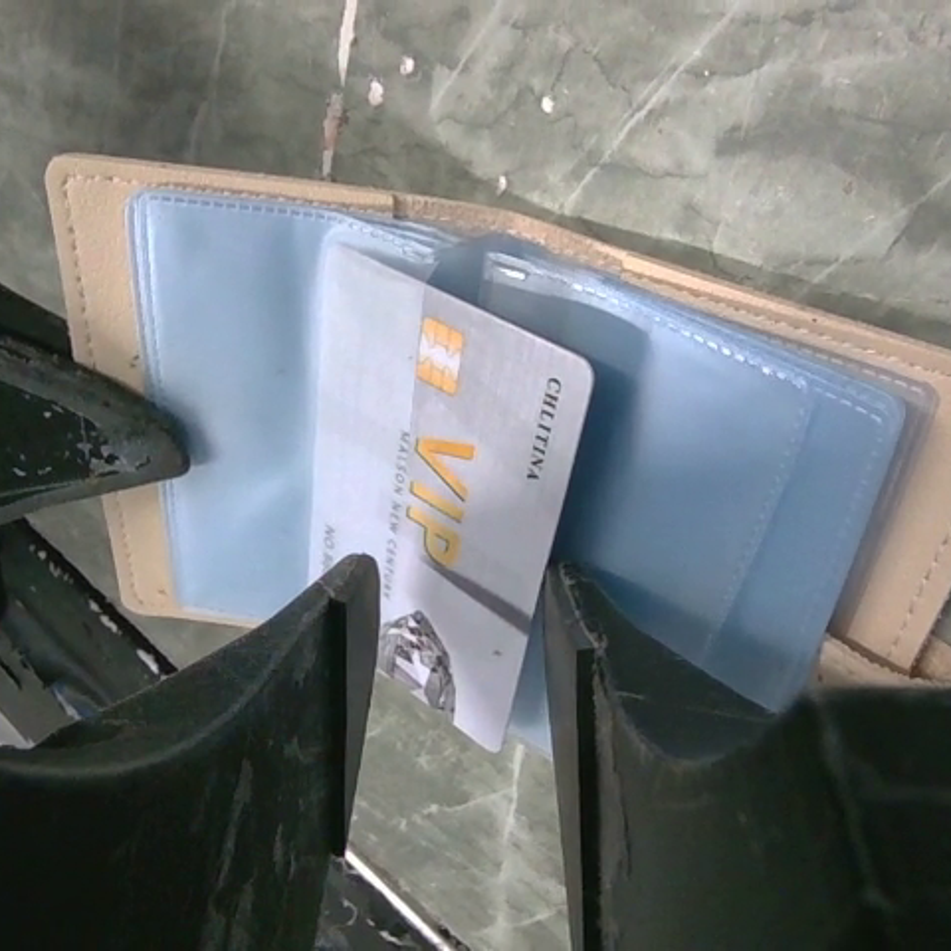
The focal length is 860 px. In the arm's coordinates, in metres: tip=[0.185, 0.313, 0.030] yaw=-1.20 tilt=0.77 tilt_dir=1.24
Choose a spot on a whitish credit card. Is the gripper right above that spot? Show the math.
Whitish credit card: pixel (450, 411)
Where the gripper would land: (469, 573)
Offset right in the image ≈ -0.003 m
Offset up in the image ≈ 0.029 m
Image right, in the arm's axes = (cos(yaw), sin(yaw)) = (cos(-1.20), sin(-1.20)) = (0.362, -0.932)
Image up, in the arm's axes = (-sin(yaw), cos(yaw)) = (0.932, 0.362)
Move = offset right * image right + offset up * image up = -0.003 * (0.362, -0.932) + 0.029 * (0.932, 0.362) = (0.026, 0.013) m
New position = tip + move = (0.185, 0.313) + (0.026, 0.013) = (0.211, 0.326) m
Distance to move = sqrt(0.026^2 + 0.013^2) = 0.029 m
Lined up (within 0.02 m)? 0.029 >= 0.02, so no
